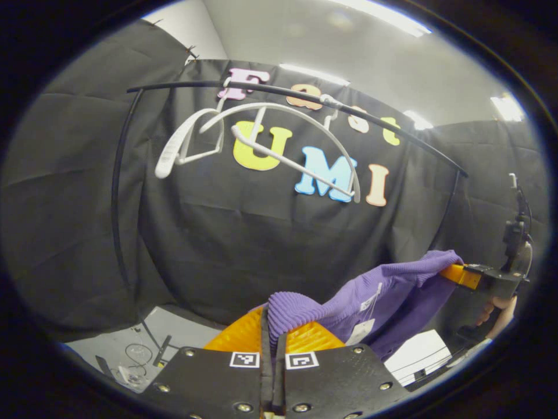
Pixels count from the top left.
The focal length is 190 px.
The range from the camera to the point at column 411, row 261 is 86.2 cm.
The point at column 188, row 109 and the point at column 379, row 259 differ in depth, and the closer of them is the point at column 188, row 109.
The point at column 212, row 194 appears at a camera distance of 90.3 cm.
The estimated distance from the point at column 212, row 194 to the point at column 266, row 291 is 68.5 cm.
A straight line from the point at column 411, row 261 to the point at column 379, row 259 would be 28.8 cm long.
